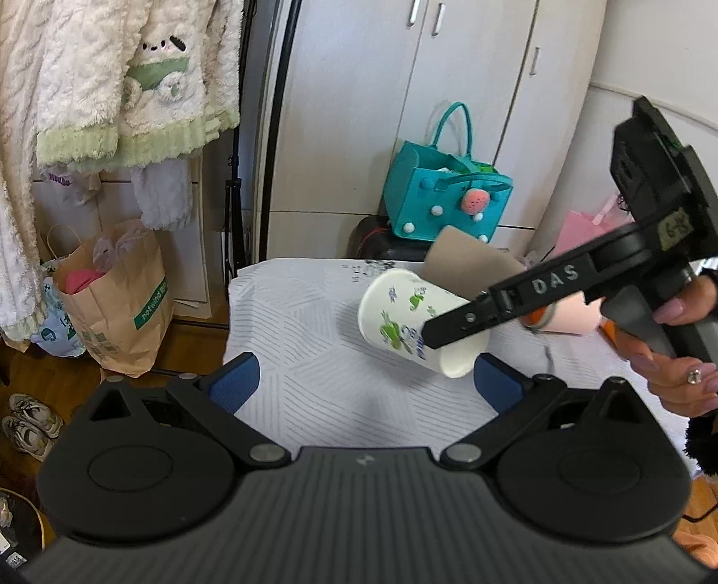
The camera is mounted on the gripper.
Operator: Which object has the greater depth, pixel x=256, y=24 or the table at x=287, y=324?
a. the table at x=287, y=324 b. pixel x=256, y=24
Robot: b
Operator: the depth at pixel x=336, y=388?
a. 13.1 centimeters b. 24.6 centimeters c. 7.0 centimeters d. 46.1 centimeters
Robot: b
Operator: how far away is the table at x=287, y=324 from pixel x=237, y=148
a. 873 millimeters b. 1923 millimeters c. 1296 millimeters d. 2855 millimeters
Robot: a
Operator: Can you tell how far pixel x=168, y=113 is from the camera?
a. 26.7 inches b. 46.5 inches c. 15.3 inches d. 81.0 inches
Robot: c
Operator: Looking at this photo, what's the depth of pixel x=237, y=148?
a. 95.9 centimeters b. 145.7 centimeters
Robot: a
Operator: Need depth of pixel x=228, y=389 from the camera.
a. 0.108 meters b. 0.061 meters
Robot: a
